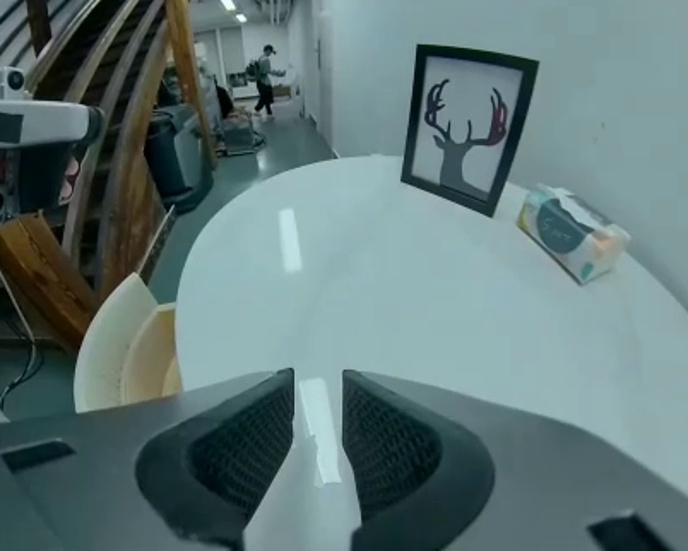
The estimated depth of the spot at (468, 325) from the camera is 21.6 centimetres.
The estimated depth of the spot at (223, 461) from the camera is 6.6 centimetres.
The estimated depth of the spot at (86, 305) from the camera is 58.7 centimetres.
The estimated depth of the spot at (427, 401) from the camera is 8.5 centimetres.
